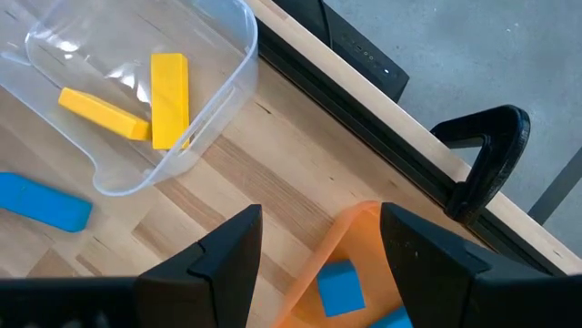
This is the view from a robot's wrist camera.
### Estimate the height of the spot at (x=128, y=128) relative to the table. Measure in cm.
3

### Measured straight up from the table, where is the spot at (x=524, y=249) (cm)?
2

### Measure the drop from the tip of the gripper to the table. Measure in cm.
14

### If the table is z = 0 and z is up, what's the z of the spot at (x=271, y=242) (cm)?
0

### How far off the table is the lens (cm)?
25

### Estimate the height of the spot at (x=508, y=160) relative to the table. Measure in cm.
5

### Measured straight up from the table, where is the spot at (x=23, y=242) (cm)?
0

